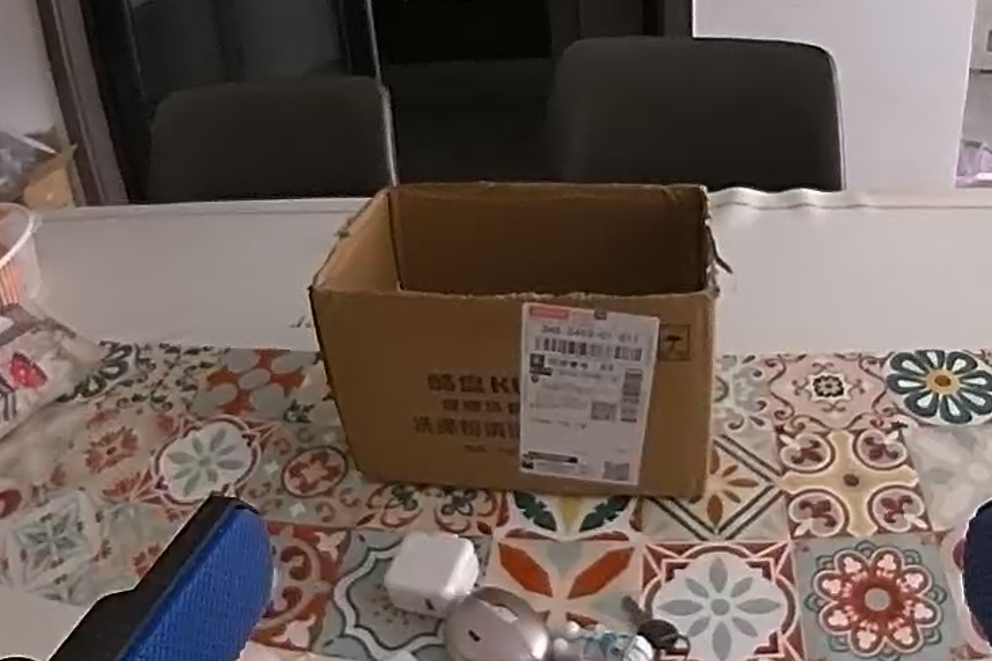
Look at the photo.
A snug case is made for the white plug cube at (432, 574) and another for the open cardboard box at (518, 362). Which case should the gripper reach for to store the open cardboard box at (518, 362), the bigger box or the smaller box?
the bigger box
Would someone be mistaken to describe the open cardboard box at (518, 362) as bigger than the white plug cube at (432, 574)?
no
